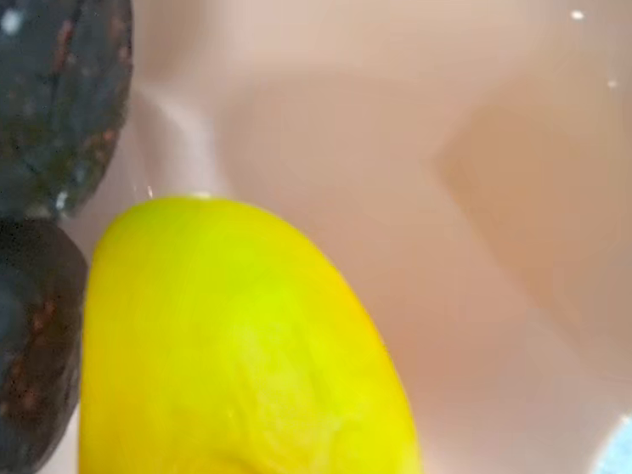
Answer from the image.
From the viewpoint of this photo, pixel x=318, y=473 is 6.6 cm away.
The picture puts pixel x=613, y=461 at a depth of 19.8 cm.
From where the picture was taken, pixel x=88, y=347 is about 7.2 cm away.
